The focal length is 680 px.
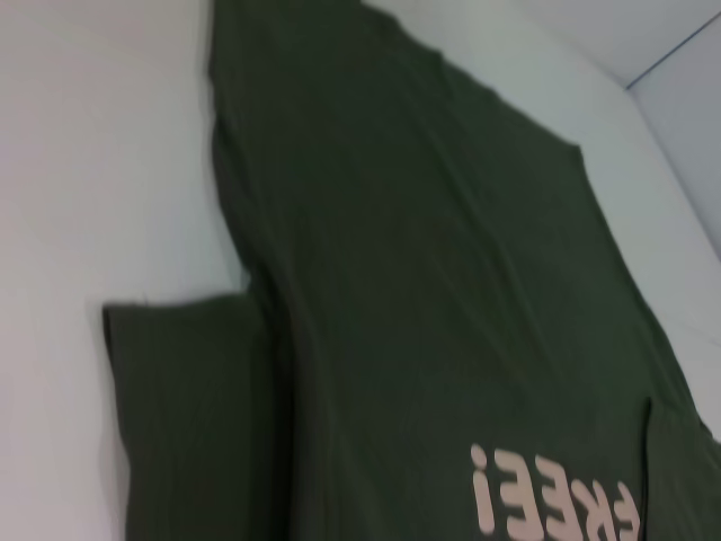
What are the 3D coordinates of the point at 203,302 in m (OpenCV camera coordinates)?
(-0.073, 0.013, 0.337)

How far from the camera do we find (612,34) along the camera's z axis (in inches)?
46.17

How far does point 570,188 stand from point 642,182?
0.289 meters

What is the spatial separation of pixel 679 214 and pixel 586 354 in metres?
0.572

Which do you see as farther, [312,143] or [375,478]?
[312,143]

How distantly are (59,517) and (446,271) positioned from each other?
0.327 metres

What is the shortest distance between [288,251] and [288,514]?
15.3 cm

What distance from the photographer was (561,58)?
3.595ft

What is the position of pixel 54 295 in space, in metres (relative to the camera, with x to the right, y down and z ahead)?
(-0.126, 0.009, 0.292)

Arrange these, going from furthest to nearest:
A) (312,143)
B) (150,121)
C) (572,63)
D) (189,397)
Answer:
(572,63) > (312,143) > (150,121) > (189,397)

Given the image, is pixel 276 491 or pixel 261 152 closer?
pixel 276 491

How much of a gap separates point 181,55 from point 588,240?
1.551 feet

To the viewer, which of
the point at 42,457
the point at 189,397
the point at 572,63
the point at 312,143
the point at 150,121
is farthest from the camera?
the point at 572,63

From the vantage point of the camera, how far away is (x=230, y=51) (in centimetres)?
48.2

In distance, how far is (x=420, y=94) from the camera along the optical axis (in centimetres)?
65.8

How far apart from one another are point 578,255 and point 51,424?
0.554 m

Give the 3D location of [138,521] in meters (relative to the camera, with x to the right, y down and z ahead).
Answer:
(-0.081, 0.093, 0.261)

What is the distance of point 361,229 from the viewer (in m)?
0.465

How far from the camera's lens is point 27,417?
0.845 feet

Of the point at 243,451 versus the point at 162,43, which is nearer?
the point at 243,451

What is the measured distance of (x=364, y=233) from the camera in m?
0.465

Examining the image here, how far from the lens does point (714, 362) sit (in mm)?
788

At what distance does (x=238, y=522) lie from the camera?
0.287 meters
